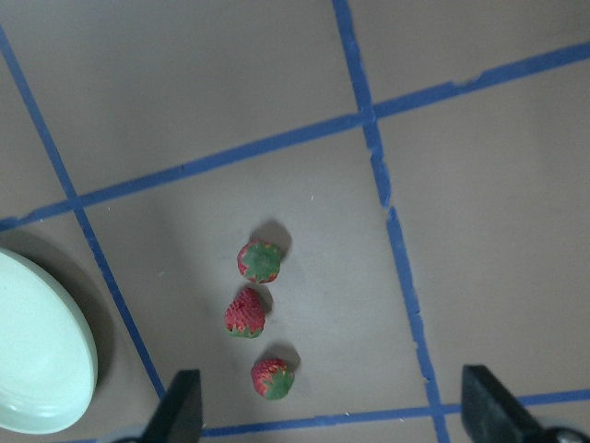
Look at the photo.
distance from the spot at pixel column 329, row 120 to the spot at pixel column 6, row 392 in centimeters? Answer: 40 centimeters
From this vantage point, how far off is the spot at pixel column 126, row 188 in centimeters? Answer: 33 centimeters
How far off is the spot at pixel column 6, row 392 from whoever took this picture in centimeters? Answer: 41 centimeters
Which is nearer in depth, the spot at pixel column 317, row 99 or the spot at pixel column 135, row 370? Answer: the spot at pixel column 317, row 99
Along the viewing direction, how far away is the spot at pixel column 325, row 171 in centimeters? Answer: 29 centimeters
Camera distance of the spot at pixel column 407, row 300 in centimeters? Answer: 31 centimeters
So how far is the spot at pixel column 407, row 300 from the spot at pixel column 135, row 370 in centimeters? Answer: 25 centimeters
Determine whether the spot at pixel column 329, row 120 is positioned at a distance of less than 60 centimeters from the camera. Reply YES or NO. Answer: YES
